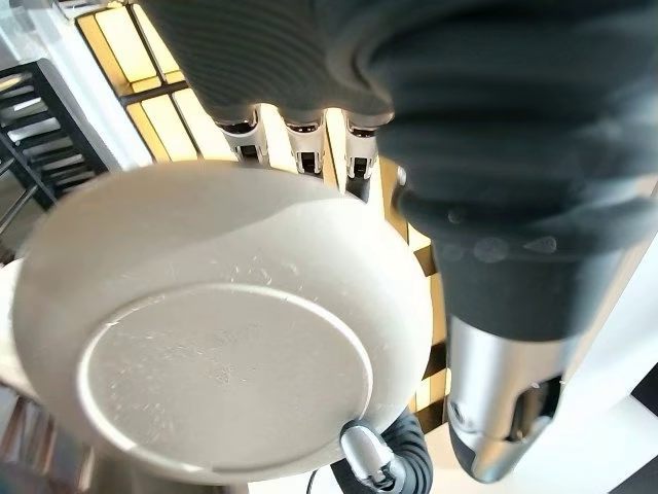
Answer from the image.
What's the camera's distance to point 160,348 (mm)?

122

Estimate the camera's range to point 287,108. (in mm)

80

Work out how far point 67,267 is from the camera's viewpoint. (in mm)

104

Along the viewing direction, how far away is point 76,284 (mm)?

104

Checking: how far is point 302,394 from my camera right now (mm)?

142

